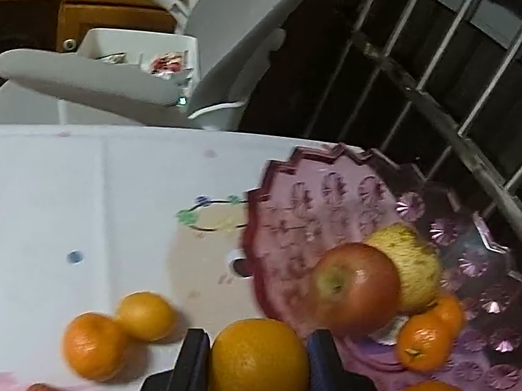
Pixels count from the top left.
For the red apple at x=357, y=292 to be deleted by the crop, which half of the frame should be trimmed off, right or left?
[1] left
[2] right

[2]

After a pan to centre the red apple that stops halfway, on which side of centre does the red apple remain, left or right?
[1] right
[2] left

[1]

